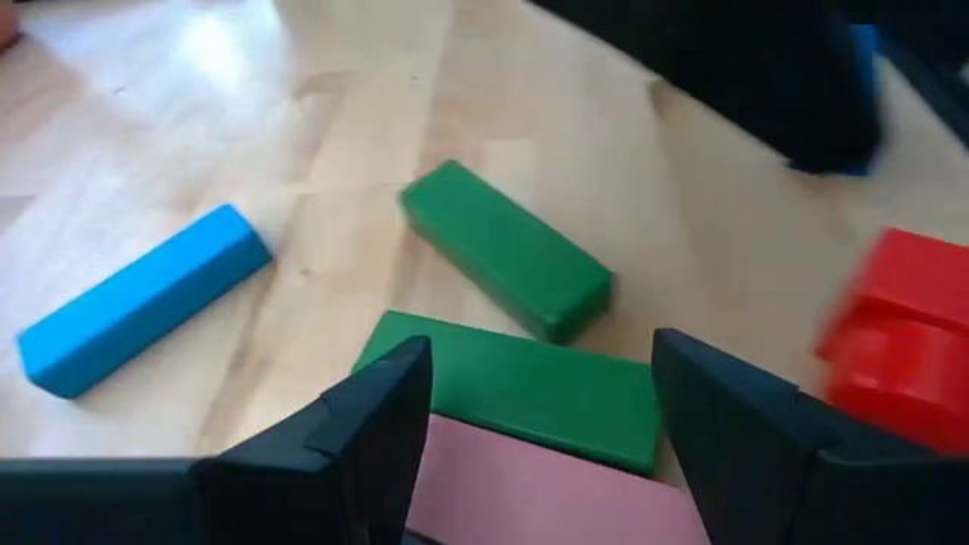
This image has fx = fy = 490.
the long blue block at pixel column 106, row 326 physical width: 2.6 centimetres
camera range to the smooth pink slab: 9.8 centimetres
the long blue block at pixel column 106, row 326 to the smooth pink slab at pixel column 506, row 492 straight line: 13.2 centimetres
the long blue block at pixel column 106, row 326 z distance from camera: 14.7 centimetres
